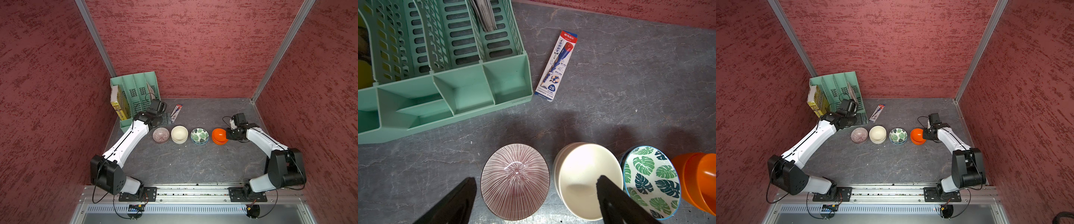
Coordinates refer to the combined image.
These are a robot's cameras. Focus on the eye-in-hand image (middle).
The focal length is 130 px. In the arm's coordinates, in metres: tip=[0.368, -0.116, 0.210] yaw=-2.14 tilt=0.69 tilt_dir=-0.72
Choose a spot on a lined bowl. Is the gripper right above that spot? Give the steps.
Lined bowl: at (515, 180)
Going straight down, the gripper lands at: (525, 156)
Gap right in the image ≈ -0.020 m
Gap up in the image ≈ -0.045 m
Image right, in the arm's axes = (cos(yaw), sin(yaw)) = (cos(-2.14), sin(-2.14)) = (-0.539, -0.842)
Image up, in the arm's axes = (-sin(yaw), cos(yaw)) = (0.842, -0.539)
Move = gap right · image right + gap up · image up = -0.020 · (-0.539, -0.842) + (-0.045) · (0.842, -0.539) = (-0.027, 0.041) m
Target = tip + move = (0.368, -0.116) + (-0.027, 0.041) = (0.341, -0.075) m
Length of the move = √((-0.027)² + 0.041²) = 0.049 m
Lined up (within 0.02 m)? 0.049 ≥ 0.02, so no
